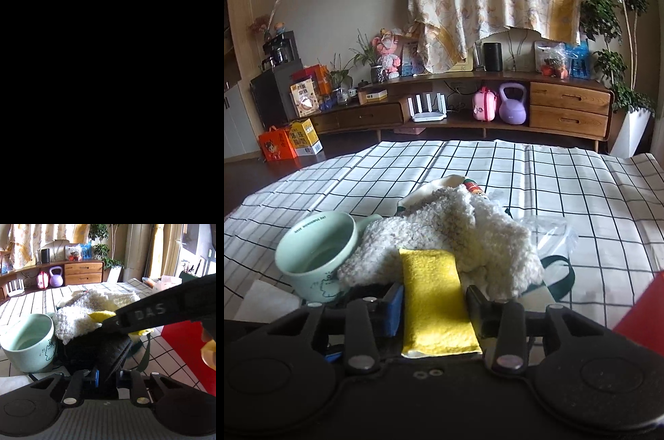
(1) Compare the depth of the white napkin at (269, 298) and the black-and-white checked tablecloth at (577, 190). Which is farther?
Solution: black-and-white checked tablecloth
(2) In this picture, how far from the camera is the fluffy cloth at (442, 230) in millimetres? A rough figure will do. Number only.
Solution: 211
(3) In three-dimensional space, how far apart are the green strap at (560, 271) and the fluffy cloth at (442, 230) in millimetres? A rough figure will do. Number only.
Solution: 107
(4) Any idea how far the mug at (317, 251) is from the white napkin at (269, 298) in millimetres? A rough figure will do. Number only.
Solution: 80
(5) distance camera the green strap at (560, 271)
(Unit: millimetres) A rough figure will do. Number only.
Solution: 194
